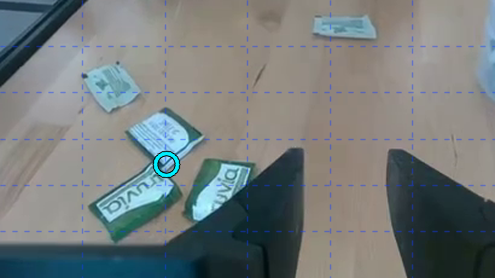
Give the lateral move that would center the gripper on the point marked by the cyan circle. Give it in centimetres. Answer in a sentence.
The lateral shift required before the jaws line up with the point marked by the cyan circle is 11.4 cm left.
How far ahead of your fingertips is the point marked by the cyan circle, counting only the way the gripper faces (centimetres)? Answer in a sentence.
For the fingertips to be even with the point marked by the cyan circle, the arm must advance 15.8 cm.
